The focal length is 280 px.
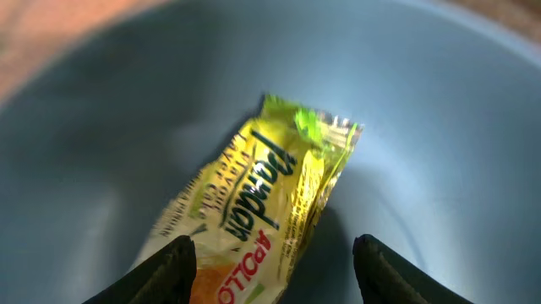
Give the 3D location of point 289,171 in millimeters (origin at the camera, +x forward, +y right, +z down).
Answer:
(98, 6, 6)

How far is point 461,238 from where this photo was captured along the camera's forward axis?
93mm

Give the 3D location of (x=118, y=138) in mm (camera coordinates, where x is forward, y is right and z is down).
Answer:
(109, -61, -6)

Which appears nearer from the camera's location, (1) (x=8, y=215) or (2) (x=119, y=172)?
(1) (x=8, y=215)

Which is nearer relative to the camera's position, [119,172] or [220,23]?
[220,23]

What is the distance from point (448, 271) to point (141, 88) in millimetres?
130

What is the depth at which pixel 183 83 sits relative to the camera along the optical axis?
0.348 feet

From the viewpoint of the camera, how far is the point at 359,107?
102mm

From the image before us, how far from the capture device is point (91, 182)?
0.11m

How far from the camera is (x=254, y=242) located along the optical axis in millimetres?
96

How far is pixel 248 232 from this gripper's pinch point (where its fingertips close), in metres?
0.01

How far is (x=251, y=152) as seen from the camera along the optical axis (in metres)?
0.10

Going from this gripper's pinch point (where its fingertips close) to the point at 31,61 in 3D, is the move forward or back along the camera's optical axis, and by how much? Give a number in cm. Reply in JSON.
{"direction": "forward", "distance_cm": 5.8}

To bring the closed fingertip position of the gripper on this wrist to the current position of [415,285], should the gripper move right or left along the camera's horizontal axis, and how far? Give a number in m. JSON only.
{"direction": "right", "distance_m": 0.033}

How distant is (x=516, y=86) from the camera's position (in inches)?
2.76

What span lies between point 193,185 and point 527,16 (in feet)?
0.54

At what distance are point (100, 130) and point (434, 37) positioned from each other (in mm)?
117

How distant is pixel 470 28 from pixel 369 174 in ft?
0.19

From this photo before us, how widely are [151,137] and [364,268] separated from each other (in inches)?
3.73

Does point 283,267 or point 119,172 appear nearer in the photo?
point 283,267

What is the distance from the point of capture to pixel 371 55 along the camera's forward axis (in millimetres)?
88

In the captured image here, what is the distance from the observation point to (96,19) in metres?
0.16

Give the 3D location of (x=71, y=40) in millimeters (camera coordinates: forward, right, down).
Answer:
(154, -114, -64)

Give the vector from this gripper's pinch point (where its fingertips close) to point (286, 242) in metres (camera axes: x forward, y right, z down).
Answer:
(-0.001, 0.006, -0.003)
